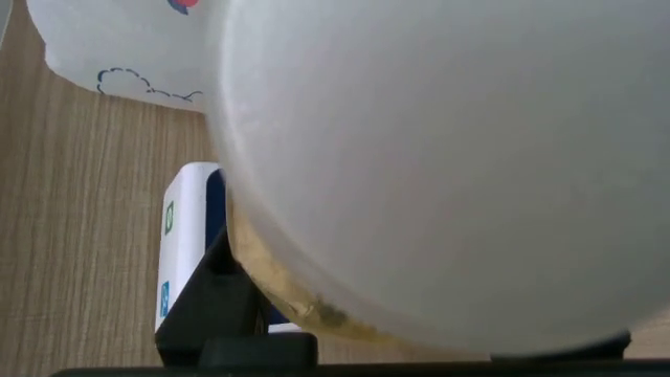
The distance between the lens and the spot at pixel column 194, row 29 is 20 cm.
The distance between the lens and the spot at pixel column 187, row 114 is 25 cm.
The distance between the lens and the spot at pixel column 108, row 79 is 21 cm.
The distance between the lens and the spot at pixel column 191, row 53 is 21 cm.
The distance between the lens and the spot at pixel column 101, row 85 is 22 cm.
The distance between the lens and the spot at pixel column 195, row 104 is 23 cm.
